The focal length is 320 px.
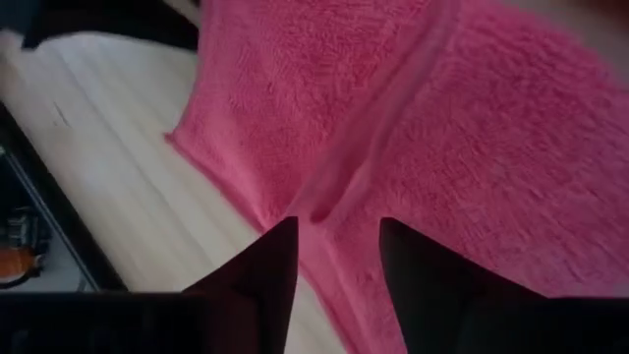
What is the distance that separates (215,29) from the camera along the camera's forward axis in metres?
0.156

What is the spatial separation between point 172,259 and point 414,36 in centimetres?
22.5

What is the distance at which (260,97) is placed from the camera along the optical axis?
151 millimetres

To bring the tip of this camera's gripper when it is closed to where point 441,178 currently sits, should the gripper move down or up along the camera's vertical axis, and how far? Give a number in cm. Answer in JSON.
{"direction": "up", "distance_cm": 2.0}

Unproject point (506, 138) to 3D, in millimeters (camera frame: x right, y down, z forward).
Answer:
(62, -14, 103)

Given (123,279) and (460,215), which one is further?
(123,279)

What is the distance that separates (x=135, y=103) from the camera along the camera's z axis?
0.222 m

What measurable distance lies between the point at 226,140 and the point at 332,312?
10.5 cm

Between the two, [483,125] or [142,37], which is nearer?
[483,125]

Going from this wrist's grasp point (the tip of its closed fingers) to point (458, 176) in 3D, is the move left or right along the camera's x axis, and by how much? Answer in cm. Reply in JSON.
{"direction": "right", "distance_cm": 4.0}

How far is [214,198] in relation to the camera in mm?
200

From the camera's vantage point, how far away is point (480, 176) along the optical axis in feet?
0.358

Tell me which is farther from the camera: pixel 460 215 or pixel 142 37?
pixel 142 37

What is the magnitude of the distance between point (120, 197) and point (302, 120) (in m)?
0.204

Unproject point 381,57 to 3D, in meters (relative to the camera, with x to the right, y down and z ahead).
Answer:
(0.024, -0.045, 0.118)

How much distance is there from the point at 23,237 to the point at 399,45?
343.2 cm

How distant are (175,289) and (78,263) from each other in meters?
0.127

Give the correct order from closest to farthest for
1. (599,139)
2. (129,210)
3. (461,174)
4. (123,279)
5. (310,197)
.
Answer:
1. (599,139)
2. (461,174)
3. (310,197)
4. (129,210)
5. (123,279)

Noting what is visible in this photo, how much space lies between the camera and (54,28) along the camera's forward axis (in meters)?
0.137

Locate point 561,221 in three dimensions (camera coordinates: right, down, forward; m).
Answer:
(0.078, 0.013, 0.100)

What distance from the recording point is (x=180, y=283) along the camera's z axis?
24.6cm

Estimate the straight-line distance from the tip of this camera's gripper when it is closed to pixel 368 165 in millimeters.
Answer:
34

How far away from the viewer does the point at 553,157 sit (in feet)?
0.320

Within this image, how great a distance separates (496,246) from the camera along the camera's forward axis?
0.364 ft

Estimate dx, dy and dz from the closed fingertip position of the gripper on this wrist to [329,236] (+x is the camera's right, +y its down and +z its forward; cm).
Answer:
(-0.4, 0.7, 3.6)

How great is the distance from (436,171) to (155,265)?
238 millimetres

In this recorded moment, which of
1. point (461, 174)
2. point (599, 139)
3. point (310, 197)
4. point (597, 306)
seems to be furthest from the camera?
point (310, 197)
